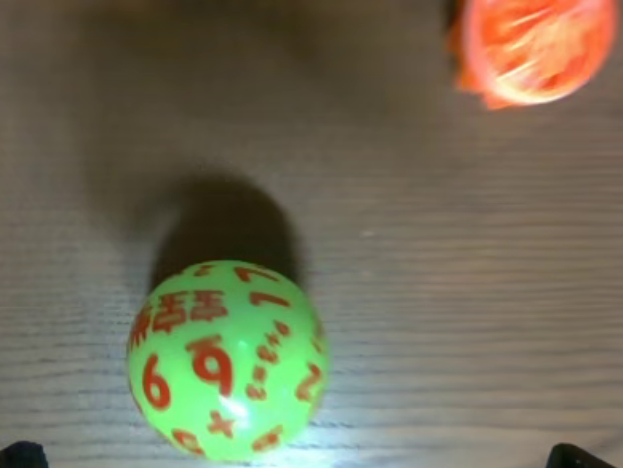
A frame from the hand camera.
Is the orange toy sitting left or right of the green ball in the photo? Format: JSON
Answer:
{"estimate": "right"}
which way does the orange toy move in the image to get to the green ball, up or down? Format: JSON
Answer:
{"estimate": "down"}
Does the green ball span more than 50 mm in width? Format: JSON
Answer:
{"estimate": true}
